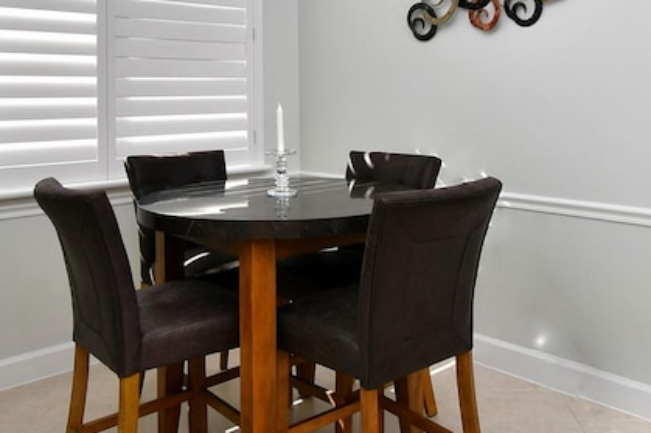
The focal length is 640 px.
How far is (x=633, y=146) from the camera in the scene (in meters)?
2.58

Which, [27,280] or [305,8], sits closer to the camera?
[27,280]

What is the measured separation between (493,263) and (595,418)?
770mm

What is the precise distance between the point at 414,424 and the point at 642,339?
1.16 m

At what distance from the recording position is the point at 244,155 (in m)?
3.64

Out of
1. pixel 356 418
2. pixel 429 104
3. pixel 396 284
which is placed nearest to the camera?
pixel 396 284

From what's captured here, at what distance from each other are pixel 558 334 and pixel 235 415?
1.56 meters

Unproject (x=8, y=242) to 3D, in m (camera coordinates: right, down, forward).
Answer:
(-1.42, 0.12, 2.75)

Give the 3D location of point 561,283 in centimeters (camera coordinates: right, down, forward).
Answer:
(100, 28, 286)

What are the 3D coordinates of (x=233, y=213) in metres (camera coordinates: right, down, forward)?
(-0.27, -0.01, 1.86)

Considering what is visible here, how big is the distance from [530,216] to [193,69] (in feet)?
6.06

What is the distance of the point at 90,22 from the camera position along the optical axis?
2896 millimetres

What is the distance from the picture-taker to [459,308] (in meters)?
1.87

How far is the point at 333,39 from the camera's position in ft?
12.0

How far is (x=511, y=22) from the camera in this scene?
286 centimetres

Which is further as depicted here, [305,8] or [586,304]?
[305,8]

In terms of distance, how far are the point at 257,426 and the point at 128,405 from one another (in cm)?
39

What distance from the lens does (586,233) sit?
2.76m

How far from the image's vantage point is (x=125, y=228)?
313 cm

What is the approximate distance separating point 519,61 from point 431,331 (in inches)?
61.8

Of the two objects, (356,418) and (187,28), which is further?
(187,28)

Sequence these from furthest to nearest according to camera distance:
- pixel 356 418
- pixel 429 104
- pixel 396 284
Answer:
pixel 429 104 → pixel 356 418 → pixel 396 284

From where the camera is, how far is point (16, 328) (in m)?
2.80
